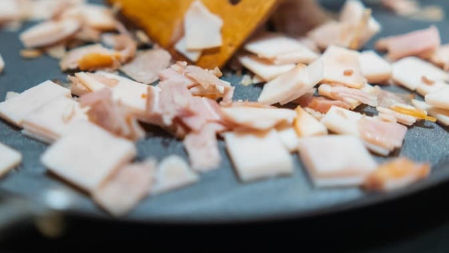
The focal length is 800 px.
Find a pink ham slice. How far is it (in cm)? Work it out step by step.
Pixel: (87, 155)
Edge pixels: (41, 161), (135, 149)
Size in pixels = √((135 - 41)² + (161 - 149)²) = 95 px
Actual size ≈ 3.4 cm
Depth = focal length · actual size / size in pixels = 800 · 3.4 / 95 = 28.6 cm
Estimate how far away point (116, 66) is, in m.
0.363
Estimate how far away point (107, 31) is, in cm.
40.8
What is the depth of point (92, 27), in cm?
40.4
